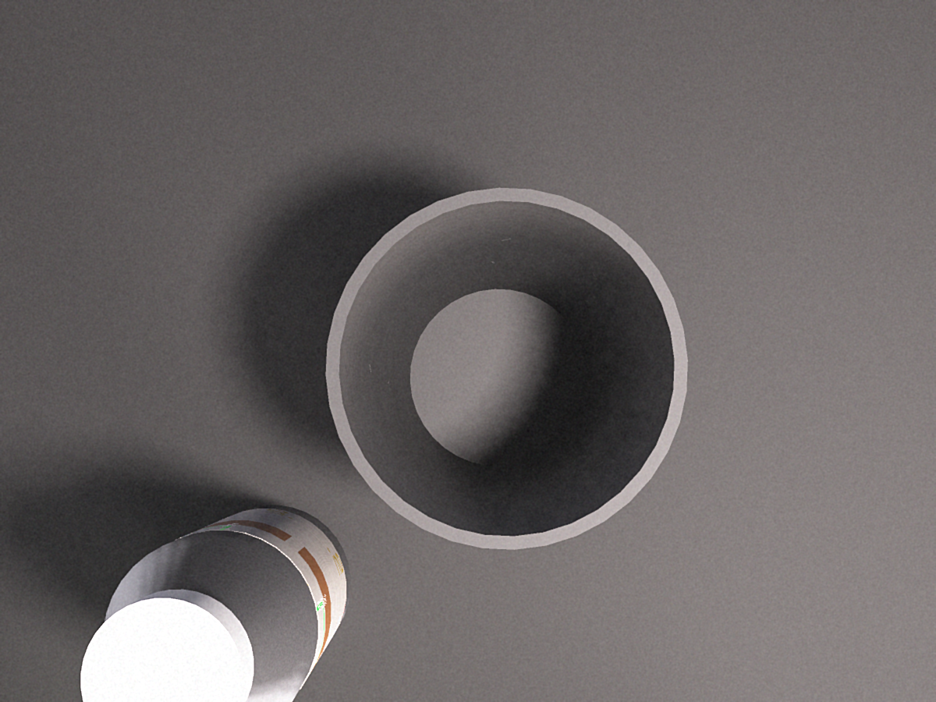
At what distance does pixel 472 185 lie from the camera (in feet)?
1.310

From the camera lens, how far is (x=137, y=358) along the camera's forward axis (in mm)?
397

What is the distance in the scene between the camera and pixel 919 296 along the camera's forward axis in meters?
0.398

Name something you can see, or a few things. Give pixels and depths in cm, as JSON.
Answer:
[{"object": "bottle", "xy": [223, 614], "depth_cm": 26.0}]

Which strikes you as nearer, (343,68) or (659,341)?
(659,341)

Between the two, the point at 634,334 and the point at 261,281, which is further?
the point at 261,281

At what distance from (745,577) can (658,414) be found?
0.334ft

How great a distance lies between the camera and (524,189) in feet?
1.012

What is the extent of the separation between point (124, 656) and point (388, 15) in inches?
8.63

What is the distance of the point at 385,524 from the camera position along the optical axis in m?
0.395

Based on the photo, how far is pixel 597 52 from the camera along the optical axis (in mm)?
401

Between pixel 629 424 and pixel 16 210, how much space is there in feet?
0.632

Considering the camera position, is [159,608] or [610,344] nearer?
[159,608]

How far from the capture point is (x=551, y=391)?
0.392m

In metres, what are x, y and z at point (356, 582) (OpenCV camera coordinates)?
(-0.032, 0.067, 0.394)

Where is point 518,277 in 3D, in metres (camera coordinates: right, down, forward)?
(0.014, -0.020, 0.377)

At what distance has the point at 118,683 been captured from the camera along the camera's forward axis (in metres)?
0.252
